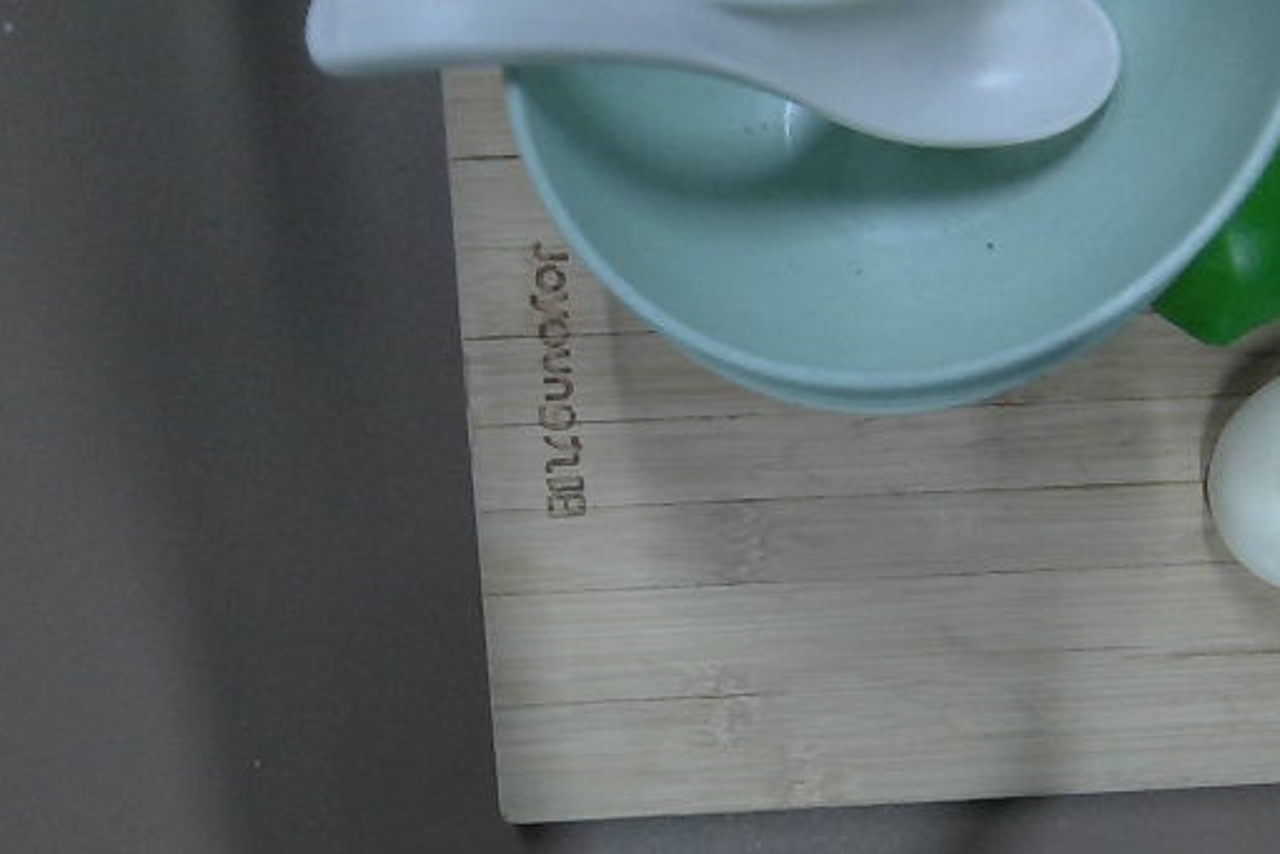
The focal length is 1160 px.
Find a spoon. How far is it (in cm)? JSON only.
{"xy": [980, 58], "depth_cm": 23.0}
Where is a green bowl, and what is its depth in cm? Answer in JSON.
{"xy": [842, 271], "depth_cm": 23.9}
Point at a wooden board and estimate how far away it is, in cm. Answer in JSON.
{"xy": [792, 609], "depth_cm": 31.0}
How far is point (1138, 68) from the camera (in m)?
0.226
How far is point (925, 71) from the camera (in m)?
0.228
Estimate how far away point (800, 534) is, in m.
0.307
